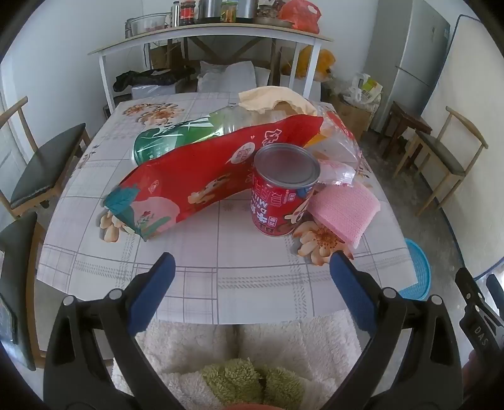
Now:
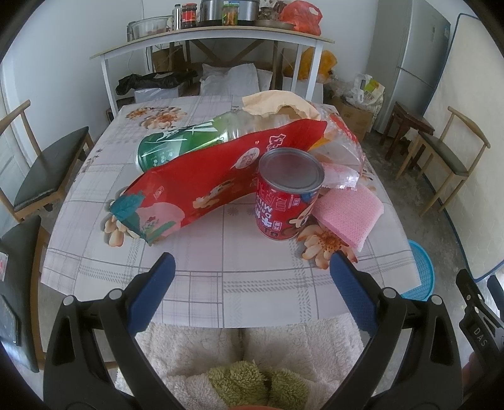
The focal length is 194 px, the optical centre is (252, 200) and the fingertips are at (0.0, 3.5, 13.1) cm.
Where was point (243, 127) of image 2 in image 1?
[239, 123]
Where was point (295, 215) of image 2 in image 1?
[290, 210]
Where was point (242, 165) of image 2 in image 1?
[237, 160]
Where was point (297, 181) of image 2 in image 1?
[293, 176]
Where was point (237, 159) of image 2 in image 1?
[233, 153]
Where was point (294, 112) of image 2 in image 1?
[290, 108]
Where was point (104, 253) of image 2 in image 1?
[99, 248]
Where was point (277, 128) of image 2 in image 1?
[273, 123]
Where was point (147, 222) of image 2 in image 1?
[142, 217]
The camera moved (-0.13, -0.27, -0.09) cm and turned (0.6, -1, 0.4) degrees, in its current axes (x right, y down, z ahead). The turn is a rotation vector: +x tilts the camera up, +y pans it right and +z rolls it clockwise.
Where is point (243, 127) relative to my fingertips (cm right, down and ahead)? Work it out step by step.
Match in image 1: (239, 123)
Lens distortion: small
Without the rotation = (239, 123) rotated by (-0.6, 1, -0.4) degrees = (242, 126)
Parallax in x = 242 − 243 = -1 px, too small to triangulate
Estimated depth ≈ 20.5 cm
Right of the camera ≈ -1.1 cm
Down from the camera ≈ -8.2 cm
Offset = (right, down, depth) − fingertips = (-1.1, -8.2, 20.5) − (0.0, 3.5, 13.1) = (-1.1, -11.7, 7.4) cm
Is that point where the fingertips would close? no
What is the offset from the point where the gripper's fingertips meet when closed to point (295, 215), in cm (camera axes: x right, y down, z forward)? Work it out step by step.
Match in image 1: (290, 210)
Lens distortion: small
Without the rotation = (290, 210) rotated by (-0.6, 1, -0.4) degrees = (294, 212)
Parallax in y = 212 − 215 = -3 px, too small to triangulate
Estimated depth ≈ 18.3 cm
Right of the camera = (x − centre x) × depth ÷ focal length = (295 − 252) × 18.3 ÷ 194 = 4.1 cm
Down from the camera = (y − centre y) × depth ÷ focal length = (215 − 200) × 18.3 ÷ 194 = 1.4 cm
Offset = (right, down, depth) − fingertips = (4.1, 1.4, 18.3) − (0.0, 3.5, 13.1) = (4.1, -2.1, 5.2) cm
Is that point where the fingertips would close? no
